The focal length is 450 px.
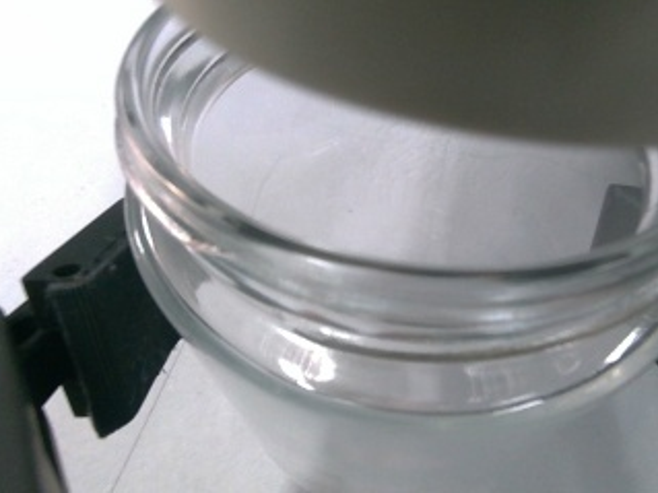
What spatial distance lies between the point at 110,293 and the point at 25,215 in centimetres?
19.7

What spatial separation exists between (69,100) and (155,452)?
217 millimetres

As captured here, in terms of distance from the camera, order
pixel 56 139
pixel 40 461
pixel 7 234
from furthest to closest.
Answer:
pixel 56 139 → pixel 7 234 → pixel 40 461

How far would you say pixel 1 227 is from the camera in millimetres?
230

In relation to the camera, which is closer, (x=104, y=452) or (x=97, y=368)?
(x=97, y=368)

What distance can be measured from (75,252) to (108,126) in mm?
219

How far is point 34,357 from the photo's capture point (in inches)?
2.81

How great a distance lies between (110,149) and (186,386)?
5.74 inches

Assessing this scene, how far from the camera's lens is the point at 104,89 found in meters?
0.286

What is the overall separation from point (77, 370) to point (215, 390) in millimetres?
114

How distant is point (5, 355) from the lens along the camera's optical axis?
0.065 metres

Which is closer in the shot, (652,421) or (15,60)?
(652,421)

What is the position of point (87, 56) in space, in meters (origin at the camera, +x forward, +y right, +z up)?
(0.303, -0.155, 0.123)

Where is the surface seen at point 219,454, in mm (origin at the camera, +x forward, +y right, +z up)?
(170, -40, -77)

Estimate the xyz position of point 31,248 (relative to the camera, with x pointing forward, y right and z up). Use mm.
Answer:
(223, -139, -1)

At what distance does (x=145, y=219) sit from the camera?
0.083 meters

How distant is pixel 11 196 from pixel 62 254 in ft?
0.663

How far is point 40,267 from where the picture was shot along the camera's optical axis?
7.5cm

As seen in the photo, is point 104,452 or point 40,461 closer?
point 40,461

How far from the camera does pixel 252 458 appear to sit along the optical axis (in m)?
0.168

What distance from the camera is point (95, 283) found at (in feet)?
0.237

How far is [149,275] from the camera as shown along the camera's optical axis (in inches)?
3.12

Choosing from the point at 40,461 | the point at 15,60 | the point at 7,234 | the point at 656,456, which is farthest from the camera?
the point at 15,60
